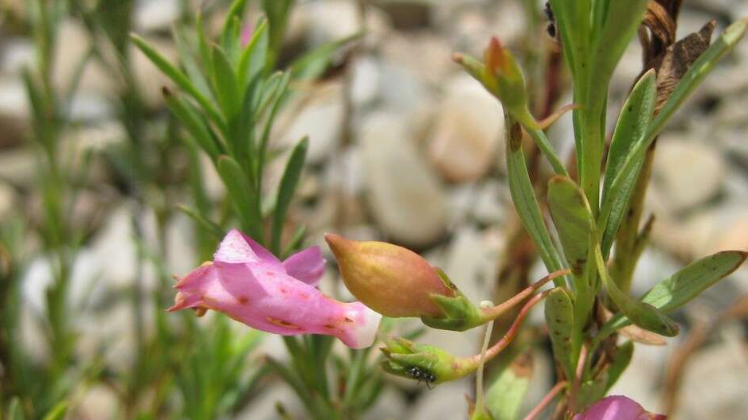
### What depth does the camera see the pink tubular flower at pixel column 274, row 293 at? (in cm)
18.2 cm

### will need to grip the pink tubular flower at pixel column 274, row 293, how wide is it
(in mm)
11 mm

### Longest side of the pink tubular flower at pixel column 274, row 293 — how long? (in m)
0.025 m

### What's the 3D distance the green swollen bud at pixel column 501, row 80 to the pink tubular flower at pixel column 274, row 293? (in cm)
4.0 cm

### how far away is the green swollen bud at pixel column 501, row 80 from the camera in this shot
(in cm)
16.7 cm

